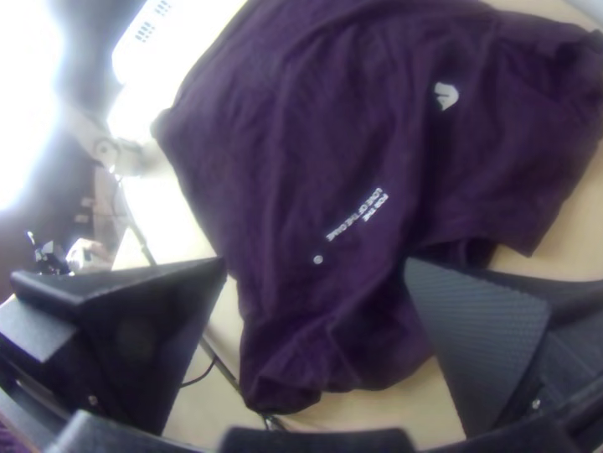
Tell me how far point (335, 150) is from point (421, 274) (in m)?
0.256

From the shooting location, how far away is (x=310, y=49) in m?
0.349

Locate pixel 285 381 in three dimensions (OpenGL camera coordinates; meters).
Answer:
(-0.021, -0.178, -0.295)

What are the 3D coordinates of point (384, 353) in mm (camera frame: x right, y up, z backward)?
(83, -133, -268)

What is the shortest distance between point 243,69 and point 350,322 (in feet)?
1.310

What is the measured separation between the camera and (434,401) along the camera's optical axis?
263 millimetres

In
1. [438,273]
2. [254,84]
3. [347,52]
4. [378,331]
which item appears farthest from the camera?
[254,84]

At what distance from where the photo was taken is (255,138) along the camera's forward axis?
379 millimetres

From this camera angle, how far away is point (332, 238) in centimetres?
32.1

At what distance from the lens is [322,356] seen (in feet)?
0.946

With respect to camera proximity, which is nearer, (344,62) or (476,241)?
(476,241)

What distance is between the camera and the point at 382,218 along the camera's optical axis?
29.0cm

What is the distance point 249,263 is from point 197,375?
249 millimetres

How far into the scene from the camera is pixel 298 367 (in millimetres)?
294

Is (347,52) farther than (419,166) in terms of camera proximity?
Yes

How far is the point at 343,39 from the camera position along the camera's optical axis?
12.87 inches

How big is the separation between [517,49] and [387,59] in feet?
0.559

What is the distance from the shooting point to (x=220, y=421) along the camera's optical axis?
1.332 ft

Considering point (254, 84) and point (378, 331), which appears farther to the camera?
point (254, 84)

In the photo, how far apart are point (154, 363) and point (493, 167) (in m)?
0.298

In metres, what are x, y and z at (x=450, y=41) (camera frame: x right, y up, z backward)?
(0.182, 0.222, -0.264)

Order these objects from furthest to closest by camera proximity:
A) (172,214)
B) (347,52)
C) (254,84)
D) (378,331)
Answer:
(172,214) → (254,84) → (347,52) → (378,331)
